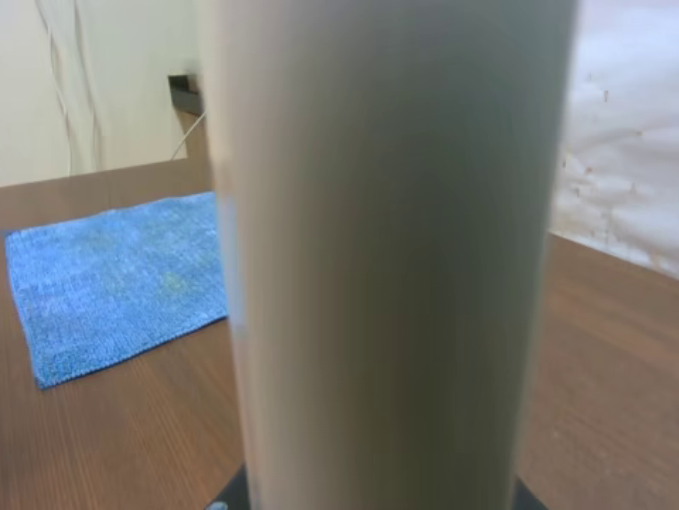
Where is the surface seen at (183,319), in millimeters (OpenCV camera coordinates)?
(-124, 52, 379)

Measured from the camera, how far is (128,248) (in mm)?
497

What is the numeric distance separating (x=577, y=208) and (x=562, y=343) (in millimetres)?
212

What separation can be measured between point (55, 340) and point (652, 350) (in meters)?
0.44

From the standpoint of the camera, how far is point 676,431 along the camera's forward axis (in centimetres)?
25.8

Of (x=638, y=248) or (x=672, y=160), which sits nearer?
(x=672, y=160)

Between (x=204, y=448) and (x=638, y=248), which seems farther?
(x=638, y=248)

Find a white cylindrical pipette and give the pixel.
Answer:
[388,255]

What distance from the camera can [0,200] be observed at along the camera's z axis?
64.9cm

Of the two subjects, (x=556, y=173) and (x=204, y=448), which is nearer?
(x=204, y=448)

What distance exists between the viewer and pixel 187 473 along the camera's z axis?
0.824ft

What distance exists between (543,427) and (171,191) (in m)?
0.56

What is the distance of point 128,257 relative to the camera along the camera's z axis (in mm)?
480

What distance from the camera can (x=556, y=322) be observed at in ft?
1.18

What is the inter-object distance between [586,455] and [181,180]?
629 mm

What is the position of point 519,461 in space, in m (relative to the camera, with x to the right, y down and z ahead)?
(0.099, 0.113, 0.246)

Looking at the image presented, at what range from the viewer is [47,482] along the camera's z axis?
9.90 inches

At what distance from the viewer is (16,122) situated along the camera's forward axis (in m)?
1.47
